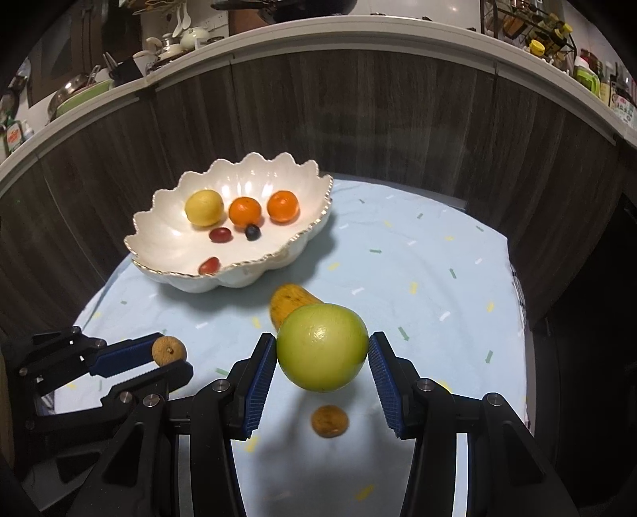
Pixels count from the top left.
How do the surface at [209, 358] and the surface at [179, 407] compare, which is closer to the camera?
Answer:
the surface at [179, 407]
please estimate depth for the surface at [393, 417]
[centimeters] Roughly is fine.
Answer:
7 centimeters
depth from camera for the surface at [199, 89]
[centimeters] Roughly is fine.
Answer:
47 centimeters
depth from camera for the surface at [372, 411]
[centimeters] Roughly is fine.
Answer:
17 centimeters
